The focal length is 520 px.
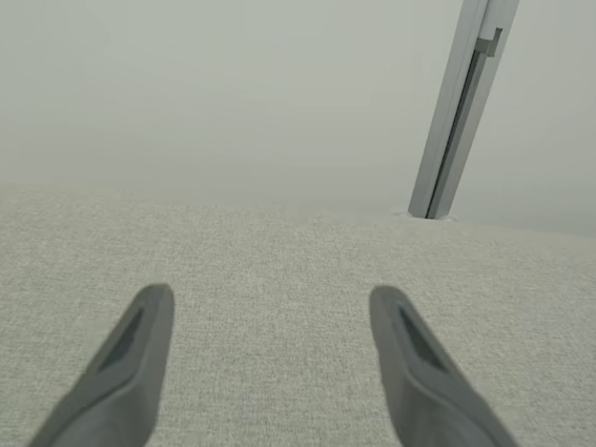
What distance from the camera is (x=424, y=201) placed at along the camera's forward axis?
0.79 m

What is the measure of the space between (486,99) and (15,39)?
632 mm

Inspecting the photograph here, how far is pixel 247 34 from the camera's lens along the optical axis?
67.7cm

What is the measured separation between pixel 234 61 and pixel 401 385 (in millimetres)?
662

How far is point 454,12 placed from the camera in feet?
2.19

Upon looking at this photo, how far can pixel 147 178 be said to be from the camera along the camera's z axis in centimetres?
76.2

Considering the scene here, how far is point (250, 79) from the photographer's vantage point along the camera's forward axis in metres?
0.70

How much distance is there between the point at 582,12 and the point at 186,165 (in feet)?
1.84

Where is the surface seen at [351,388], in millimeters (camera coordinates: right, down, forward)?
(27, 82, 252)

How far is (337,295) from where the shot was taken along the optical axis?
328 mm

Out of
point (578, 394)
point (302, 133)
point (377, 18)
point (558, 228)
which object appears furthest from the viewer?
point (558, 228)

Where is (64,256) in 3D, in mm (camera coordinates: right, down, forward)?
(-155, 21, 338)

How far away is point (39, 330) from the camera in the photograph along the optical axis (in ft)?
0.87

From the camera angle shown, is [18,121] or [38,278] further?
[18,121]

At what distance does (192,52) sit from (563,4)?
475mm

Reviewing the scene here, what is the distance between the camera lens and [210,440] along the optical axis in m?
0.21

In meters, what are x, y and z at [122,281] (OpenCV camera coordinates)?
(-0.109, 0.036, 0.314)

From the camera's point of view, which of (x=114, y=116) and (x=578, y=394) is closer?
(x=578, y=394)

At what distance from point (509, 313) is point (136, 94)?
57.0 cm

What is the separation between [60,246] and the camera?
34.9cm

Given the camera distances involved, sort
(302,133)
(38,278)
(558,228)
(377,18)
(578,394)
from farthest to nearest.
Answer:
(558,228) > (302,133) > (377,18) > (38,278) > (578,394)

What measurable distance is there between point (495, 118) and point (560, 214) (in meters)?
0.20
